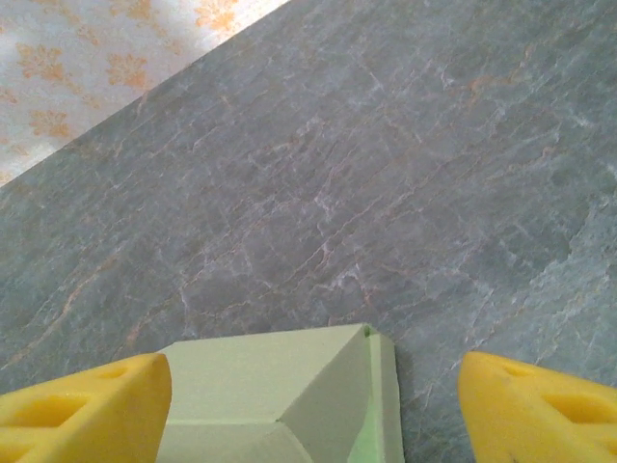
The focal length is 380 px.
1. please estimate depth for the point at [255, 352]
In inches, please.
About 8.2 in.
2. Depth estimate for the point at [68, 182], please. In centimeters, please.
About 50.2 cm.
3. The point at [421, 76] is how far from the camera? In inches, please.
About 12.6 in.
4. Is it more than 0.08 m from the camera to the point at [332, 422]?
Yes.
